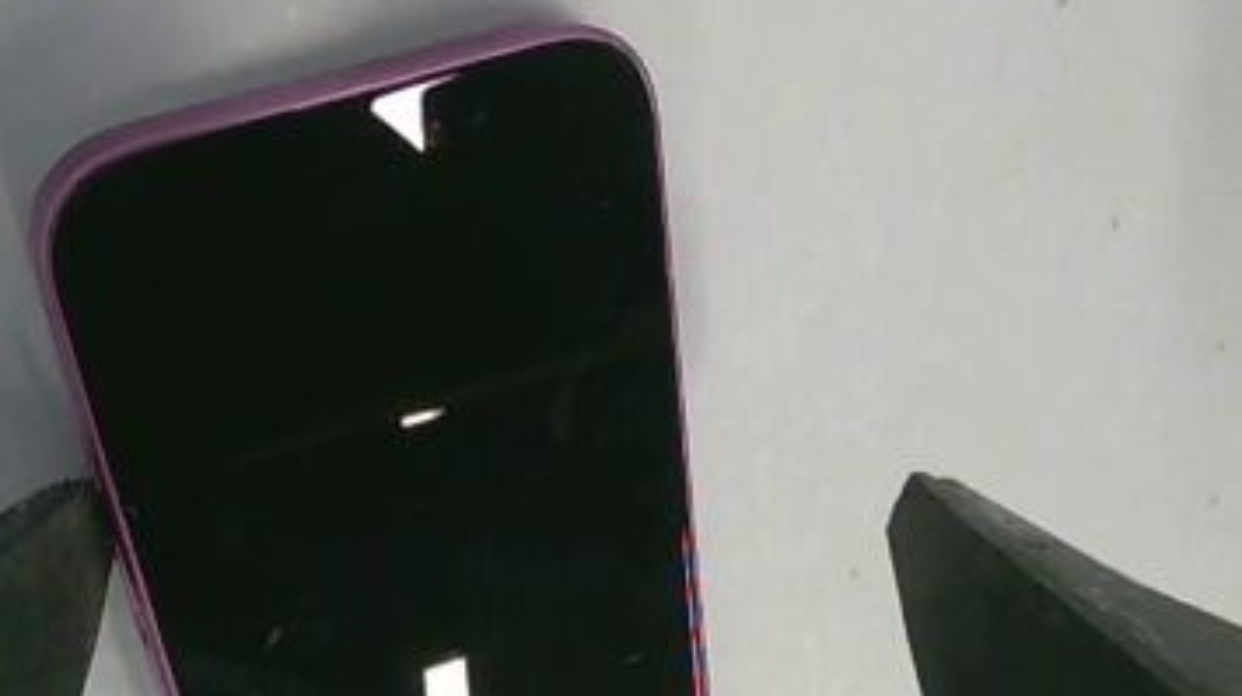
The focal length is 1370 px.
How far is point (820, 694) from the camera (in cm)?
22.0
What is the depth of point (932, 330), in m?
0.206
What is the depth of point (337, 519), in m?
0.160
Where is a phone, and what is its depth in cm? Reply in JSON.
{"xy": [362, 306], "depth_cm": 15.3}
